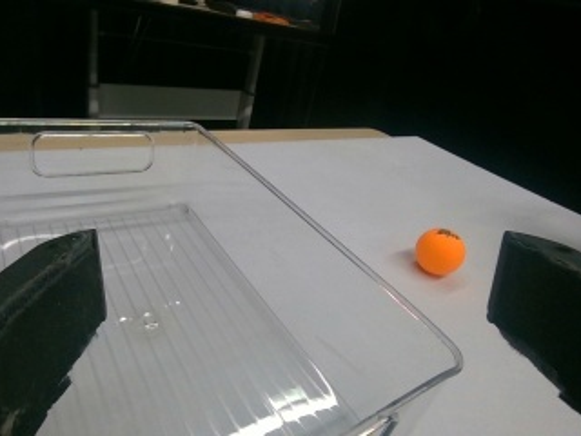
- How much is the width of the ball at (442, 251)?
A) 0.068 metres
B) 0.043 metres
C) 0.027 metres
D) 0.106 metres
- B) 0.043 metres
